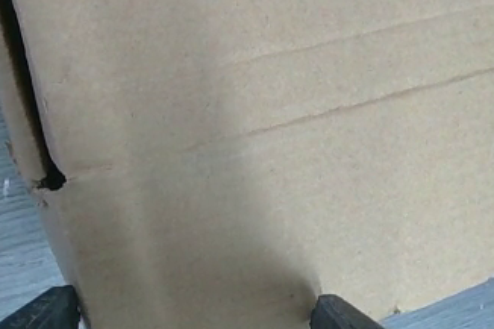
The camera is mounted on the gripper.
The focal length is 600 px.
1. How far ahead along the tool axis is the cardboard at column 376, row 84 from the TCP? Roughly is fine.
4 centimetres.
2. does the gripper need to shift right to line up with the cardboard
True or false?
True.
